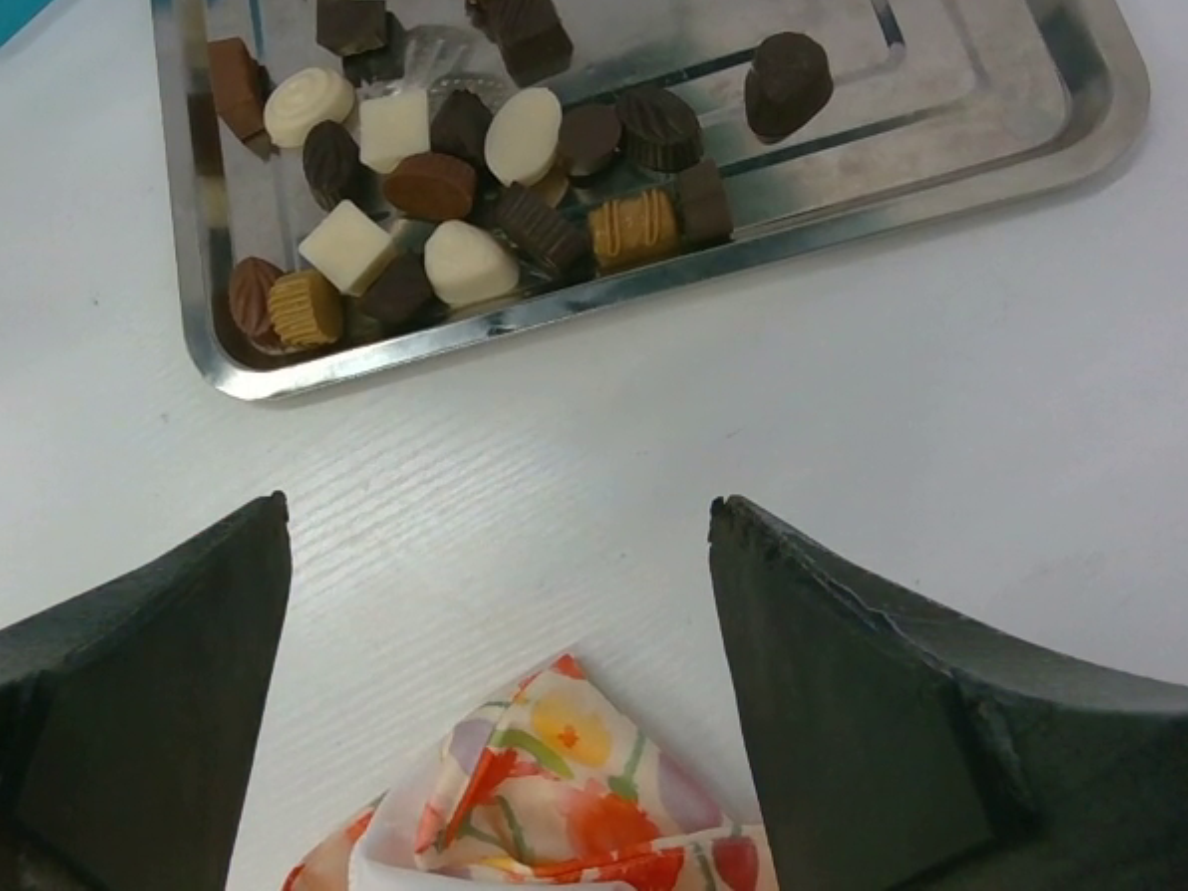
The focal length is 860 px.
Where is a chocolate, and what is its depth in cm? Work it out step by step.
Position in the image: (788, 82)
Edge pixels: (789, 32), (789, 134)
Apparent span = 134 - 32 = 102 px
Actual span ≈ 3.5 cm
Distance from the camera = focal length * actual span / apparent span = 860 * 3.5 / 102 = 29.5 cm
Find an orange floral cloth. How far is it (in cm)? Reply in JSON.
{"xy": [565, 806], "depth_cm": 26.2}
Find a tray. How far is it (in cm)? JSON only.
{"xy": [987, 104], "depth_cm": 29.8}
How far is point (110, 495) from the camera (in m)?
0.337
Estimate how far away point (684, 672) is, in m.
0.277
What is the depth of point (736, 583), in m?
0.132
